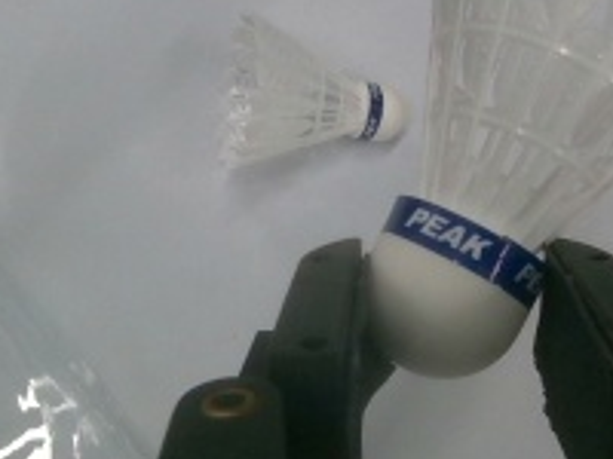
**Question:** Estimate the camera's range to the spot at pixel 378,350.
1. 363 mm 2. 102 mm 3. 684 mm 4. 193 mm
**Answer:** 2. 102 mm

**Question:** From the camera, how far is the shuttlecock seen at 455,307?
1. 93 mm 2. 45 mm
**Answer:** 1. 93 mm

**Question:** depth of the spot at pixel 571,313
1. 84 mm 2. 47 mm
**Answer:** 1. 84 mm

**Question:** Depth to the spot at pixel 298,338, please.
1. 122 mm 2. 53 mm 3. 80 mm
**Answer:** 3. 80 mm

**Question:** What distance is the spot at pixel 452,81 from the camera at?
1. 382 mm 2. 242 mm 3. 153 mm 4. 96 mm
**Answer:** 4. 96 mm

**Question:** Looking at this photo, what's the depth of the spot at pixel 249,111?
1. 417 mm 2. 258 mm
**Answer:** 2. 258 mm

